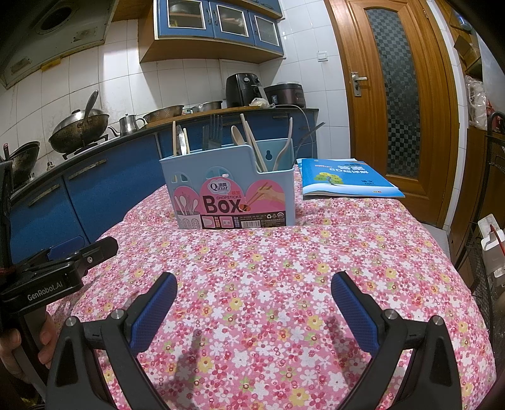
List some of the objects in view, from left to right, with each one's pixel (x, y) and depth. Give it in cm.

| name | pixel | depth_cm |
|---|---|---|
| metal kettle | [128, 125] | 79.9 |
| metal colander | [163, 114] | 74.0 |
| wooden spoon | [237, 137] | 25.4 |
| black air fryer | [241, 89] | 102.2 |
| rice cooker | [289, 93] | 117.3 |
| blue book | [344, 178] | 36.7 |

